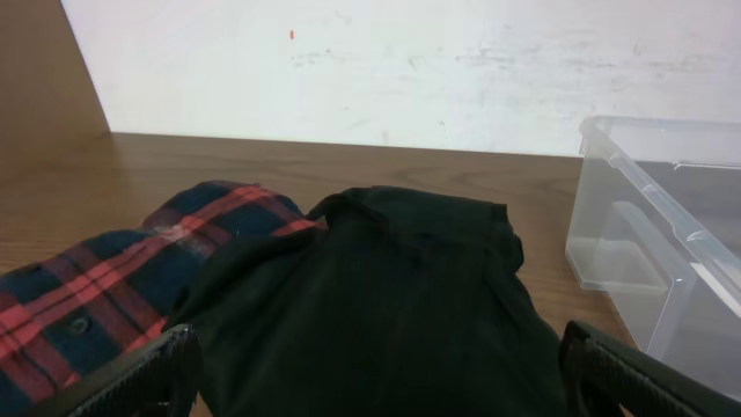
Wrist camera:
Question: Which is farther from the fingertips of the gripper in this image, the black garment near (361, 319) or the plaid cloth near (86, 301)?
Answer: plaid cloth

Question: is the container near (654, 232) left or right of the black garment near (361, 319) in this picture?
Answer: right

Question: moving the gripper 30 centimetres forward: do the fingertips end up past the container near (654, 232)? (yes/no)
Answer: yes

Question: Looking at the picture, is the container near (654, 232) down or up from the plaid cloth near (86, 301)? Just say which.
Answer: up

